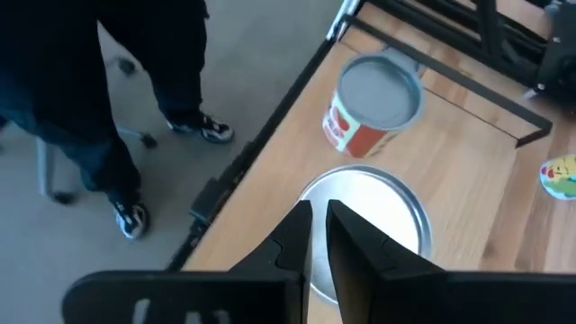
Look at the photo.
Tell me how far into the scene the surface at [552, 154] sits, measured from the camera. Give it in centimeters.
Somewhere near 43.5 centimeters.

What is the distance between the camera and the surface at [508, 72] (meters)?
0.461 meters, roughly.

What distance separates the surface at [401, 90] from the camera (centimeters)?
That's 20.8 centimeters.

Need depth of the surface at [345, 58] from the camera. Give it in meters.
0.282 meters or so.

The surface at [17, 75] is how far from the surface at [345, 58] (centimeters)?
Looks like 48.5 centimeters.

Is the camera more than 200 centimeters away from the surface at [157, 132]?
Nope.

